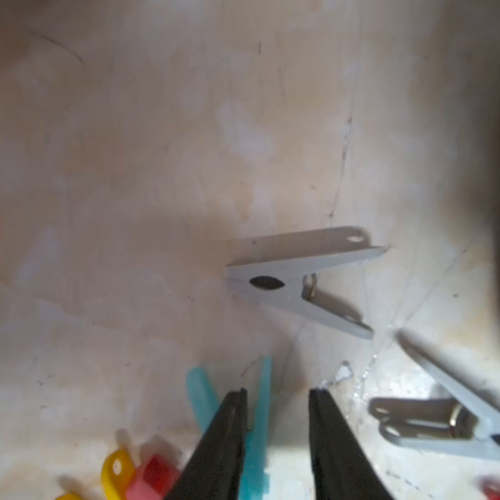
1. need to line up on the grey clothespin @ (299, 282), how much each way
0.9 cm to the right / 3.5 cm up
2. Am I, at my fingertips, closer than 3 cm to the teal clothespin @ (256, 432)?
yes
3. camera to the grey clothespin @ (299, 282) distance pls
9.6 cm
